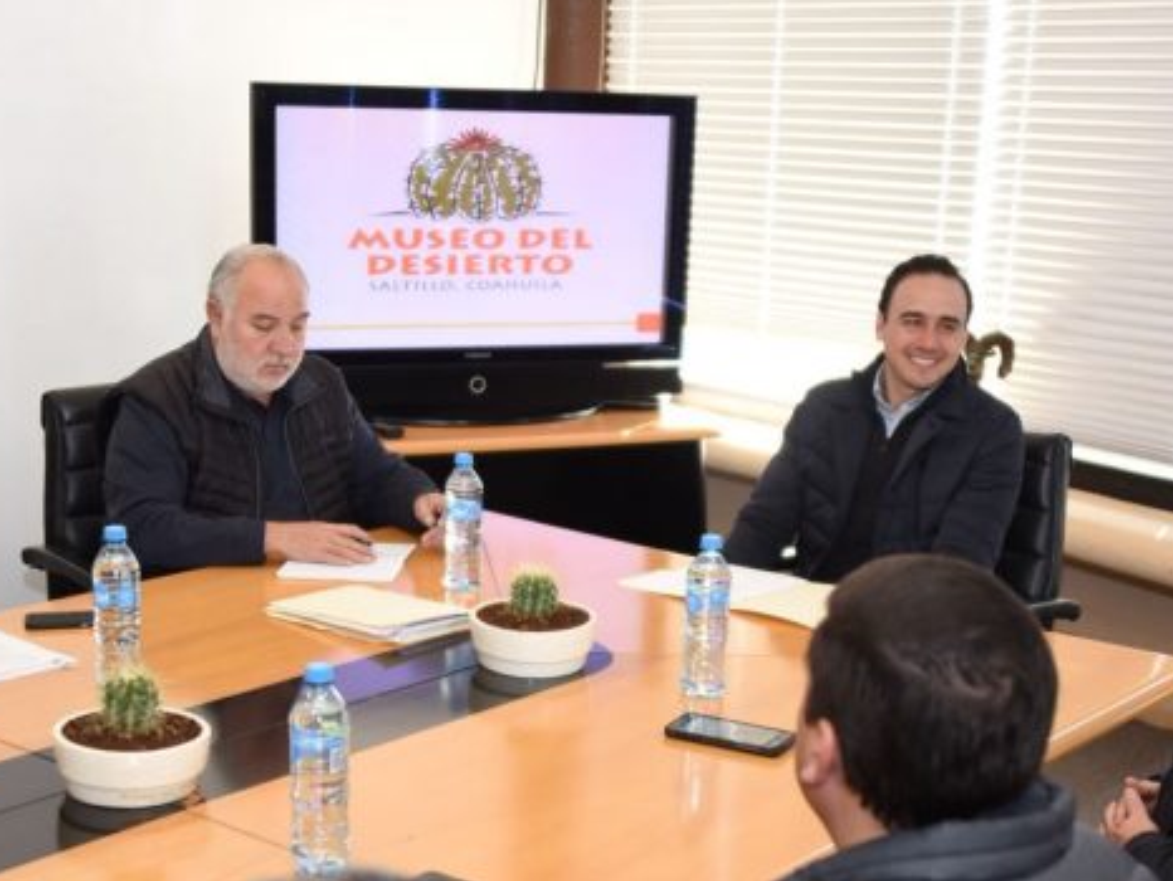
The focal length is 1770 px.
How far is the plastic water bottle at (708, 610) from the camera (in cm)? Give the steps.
Opposite edges: (709, 533), (703, 711)
Real size ≈ 28.1 cm
Size in the image = √((709 - 703)² + (711 - 533)²) = 178 px
Depth = focal length × real size / size in the image = 1770 × 28.1 / 178 = 279.4 cm
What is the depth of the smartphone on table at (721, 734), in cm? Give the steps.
Opposite edges: (669, 722), (792, 746)
Real size ≈ 17.7 cm
Size in the image = √((792 - 669)² + (746 - 722)²) = 125 px
Depth = focal length × real size / size in the image = 1770 × 17.7 / 125 = 250.6 cm
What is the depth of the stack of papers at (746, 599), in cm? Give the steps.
Opposite edges: (622, 579), (819, 620)
Real size ≈ 37.1 cm
Size in the image = √((819 - 622)² + (620 - 579)²) = 201 px
Depth = focal length × real size / size in the image = 1770 × 37.1 / 201 = 326.7 cm
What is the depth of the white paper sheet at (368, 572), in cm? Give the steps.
Opposite edges: (280, 566), (405, 566)
Real size ≈ 23.5 cm
Size in the image = 405 - 280 = 125 px
Depth = focal length × real size / size in the image = 1770 × 23.5 / 125 = 332.8 cm
